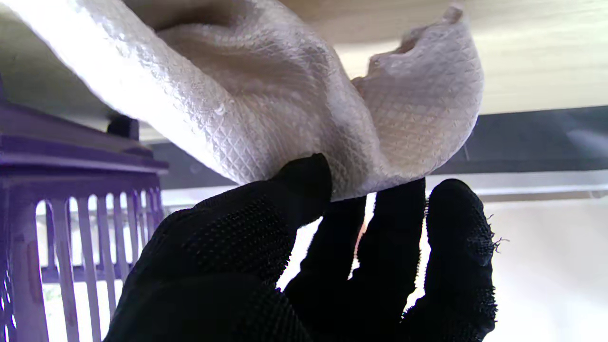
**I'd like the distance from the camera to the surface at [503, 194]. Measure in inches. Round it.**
The camera is 16 inches from the surface at [503, 194].

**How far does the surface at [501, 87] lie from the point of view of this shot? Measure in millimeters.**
Somewhere near 241 millimeters.

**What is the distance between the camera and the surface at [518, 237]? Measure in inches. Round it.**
16 inches, roughly.

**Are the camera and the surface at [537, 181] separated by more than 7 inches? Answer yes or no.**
Yes.

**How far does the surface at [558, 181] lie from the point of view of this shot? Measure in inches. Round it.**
Maybe 17 inches.

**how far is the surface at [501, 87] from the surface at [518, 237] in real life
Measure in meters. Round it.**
Roughly 0.28 meters.

